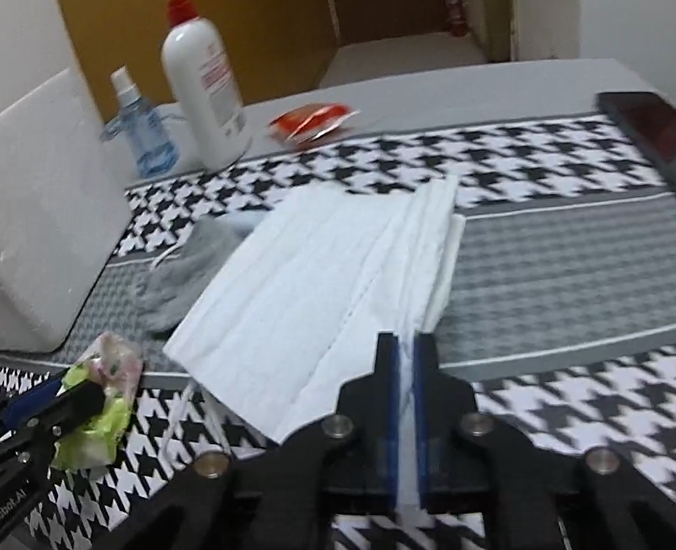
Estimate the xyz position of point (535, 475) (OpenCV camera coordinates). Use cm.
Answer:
(3.3, 3.7, 6.1)

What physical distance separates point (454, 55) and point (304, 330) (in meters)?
3.089

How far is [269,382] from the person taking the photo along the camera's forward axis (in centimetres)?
14.4

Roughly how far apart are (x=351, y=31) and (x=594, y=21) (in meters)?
2.922

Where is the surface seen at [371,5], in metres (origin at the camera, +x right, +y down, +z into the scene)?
(0.215, -2.396, 3.103)

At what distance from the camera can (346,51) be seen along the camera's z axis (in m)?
3.243

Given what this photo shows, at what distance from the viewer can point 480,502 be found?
67 millimetres

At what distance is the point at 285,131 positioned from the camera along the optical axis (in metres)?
0.376

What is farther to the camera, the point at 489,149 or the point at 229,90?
the point at 229,90

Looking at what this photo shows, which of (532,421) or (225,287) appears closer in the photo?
(532,421)

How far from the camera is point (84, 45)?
4.045 ft

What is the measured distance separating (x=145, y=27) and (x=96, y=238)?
1.323 meters

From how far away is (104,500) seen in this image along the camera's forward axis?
0.169m

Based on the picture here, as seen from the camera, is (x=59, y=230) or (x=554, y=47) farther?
(x=554, y=47)

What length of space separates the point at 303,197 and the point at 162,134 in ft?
0.985

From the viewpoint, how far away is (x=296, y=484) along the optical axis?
0.223 feet

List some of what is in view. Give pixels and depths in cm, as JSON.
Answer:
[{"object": "black phone", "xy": [672, 145], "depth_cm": 22.4}, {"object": "small blue spray bottle", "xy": [140, 131], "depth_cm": 39.7}]

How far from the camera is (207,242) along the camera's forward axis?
0.820 ft
